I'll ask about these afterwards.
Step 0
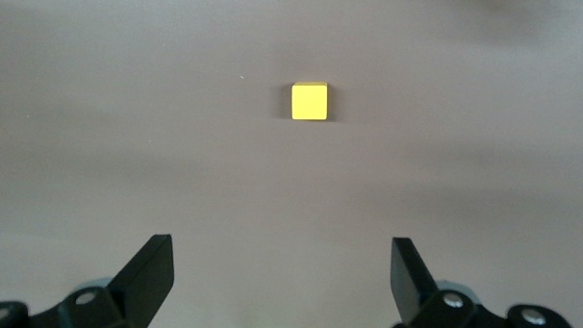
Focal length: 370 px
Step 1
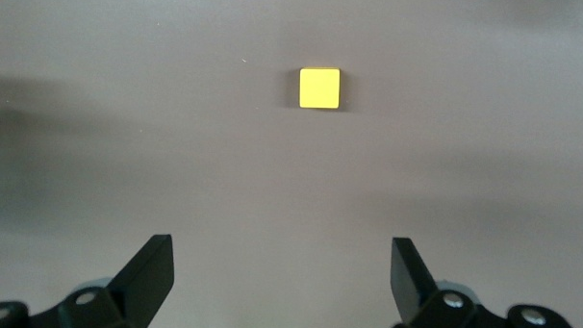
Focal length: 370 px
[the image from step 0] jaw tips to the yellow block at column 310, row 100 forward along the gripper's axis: 37.3 cm.
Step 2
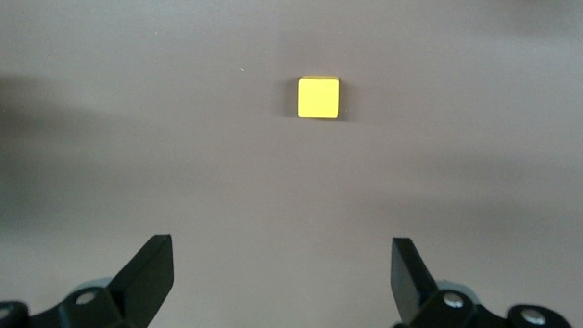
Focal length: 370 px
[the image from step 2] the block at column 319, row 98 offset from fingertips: Right: 2.6 cm, up: 4.0 cm, forward: 31.0 cm.
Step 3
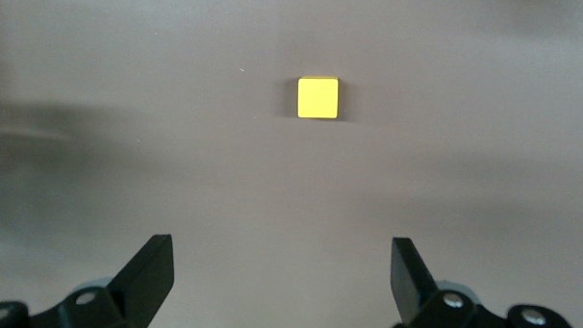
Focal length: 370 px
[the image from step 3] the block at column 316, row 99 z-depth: 46.8 cm.
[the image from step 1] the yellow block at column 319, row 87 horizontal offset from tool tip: Right: 2.6 cm.
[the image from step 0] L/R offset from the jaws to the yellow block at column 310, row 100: Right: 1.4 cm.
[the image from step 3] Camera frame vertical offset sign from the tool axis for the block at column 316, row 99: Up.
